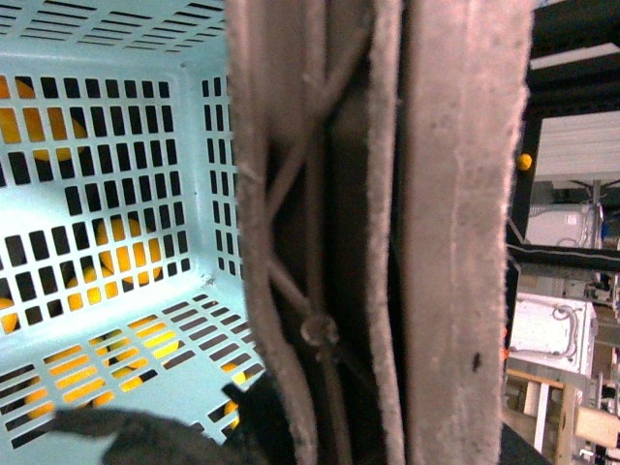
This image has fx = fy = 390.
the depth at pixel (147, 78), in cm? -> 29.8 cm or so.
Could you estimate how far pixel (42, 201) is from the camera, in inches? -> The depth is 10.6 in.
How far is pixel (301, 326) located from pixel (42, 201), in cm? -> About 26.6 cm.
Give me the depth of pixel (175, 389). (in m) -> Roughly 0.256 m from the viewpoint.
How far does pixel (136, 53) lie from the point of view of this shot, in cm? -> Roughly 27.8 cm.
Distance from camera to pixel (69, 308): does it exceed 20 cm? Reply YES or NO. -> YES
